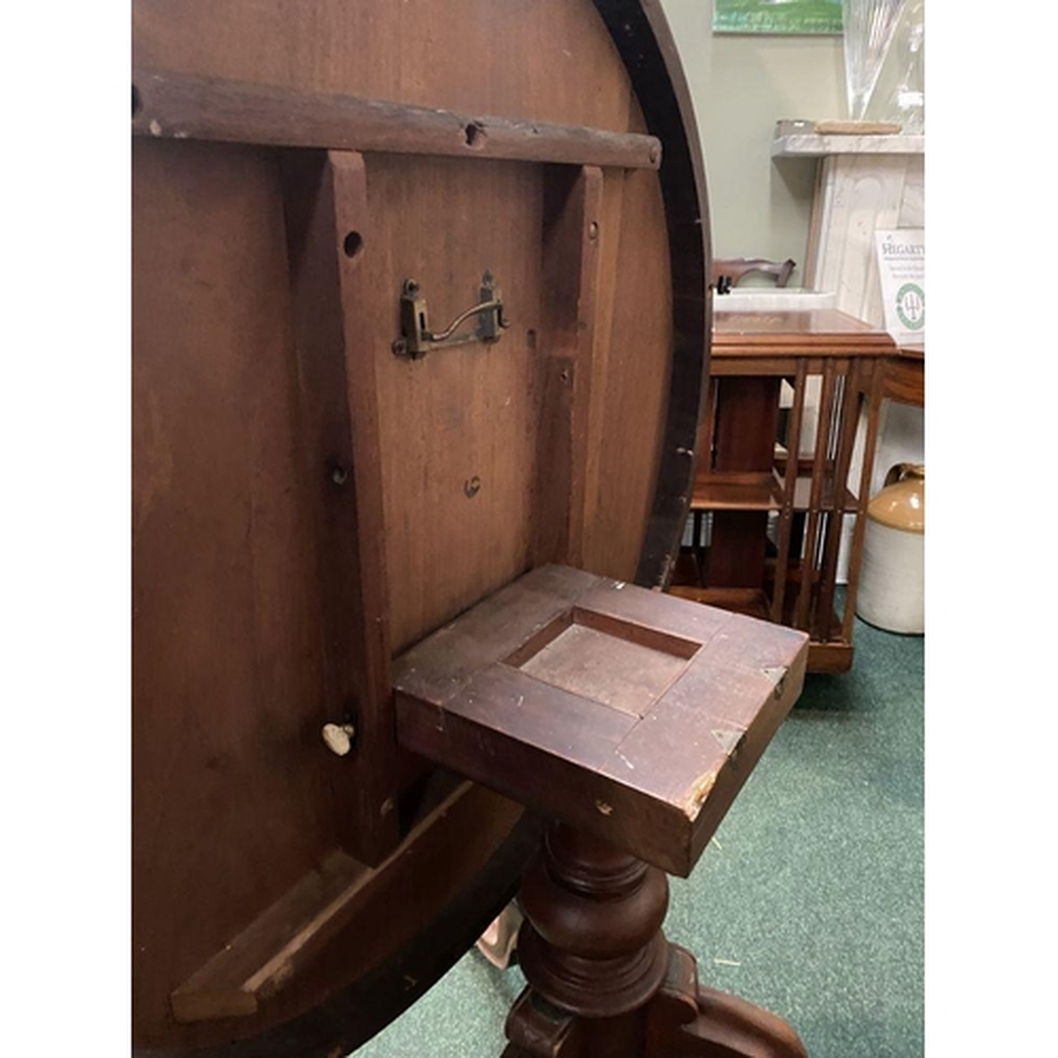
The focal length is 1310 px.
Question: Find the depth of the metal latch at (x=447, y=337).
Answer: around 119.4cm

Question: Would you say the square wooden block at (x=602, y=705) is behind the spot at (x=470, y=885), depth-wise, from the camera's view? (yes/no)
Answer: no

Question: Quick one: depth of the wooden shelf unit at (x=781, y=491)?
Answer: around 275.8cm

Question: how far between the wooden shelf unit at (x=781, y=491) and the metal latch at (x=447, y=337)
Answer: around 168.0cm

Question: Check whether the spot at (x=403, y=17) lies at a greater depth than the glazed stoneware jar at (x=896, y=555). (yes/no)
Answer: no

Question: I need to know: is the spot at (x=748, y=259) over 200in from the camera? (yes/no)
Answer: no

